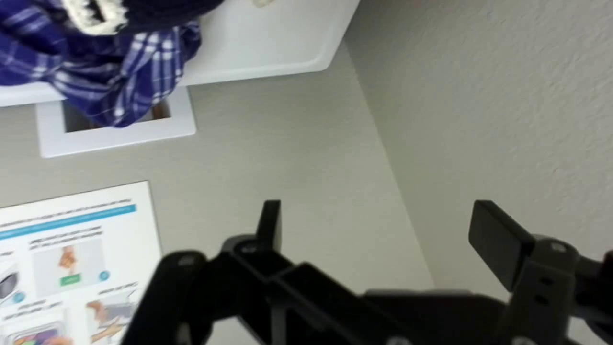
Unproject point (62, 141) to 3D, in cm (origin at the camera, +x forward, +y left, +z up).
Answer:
(61.5, 43.0, 5.8)

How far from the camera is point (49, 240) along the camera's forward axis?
57.1cm

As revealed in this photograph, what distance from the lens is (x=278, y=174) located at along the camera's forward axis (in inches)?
26.95

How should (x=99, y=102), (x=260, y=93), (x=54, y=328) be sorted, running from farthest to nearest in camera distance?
1. (x=260, y=93)
2. (x=54, y=328)
3. (x=99, y=102)

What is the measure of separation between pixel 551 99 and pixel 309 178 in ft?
1.341

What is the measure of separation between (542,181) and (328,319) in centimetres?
50.5

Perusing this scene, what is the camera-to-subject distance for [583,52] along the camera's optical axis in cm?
42.0

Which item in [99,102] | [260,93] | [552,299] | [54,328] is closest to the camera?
[552,299]

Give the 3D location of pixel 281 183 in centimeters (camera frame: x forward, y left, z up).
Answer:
(68.0, 5.3, -1.9)

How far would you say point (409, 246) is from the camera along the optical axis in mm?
700

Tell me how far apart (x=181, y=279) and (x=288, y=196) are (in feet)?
1.887

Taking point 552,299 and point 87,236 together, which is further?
point 87,236

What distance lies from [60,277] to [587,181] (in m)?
0.765

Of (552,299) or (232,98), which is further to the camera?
(232,98)

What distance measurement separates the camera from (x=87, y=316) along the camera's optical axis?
54.8cm

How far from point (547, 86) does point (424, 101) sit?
0.201 m

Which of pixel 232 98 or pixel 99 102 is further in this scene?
pixel 232 98

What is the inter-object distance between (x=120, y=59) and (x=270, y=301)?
0.342 meters

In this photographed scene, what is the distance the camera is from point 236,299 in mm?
116

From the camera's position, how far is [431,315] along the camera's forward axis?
0.290 ft

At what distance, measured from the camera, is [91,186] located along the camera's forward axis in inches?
23.79

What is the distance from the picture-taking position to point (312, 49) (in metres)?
0.581

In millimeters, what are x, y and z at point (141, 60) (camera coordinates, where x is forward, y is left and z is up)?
(341, 162, 111)
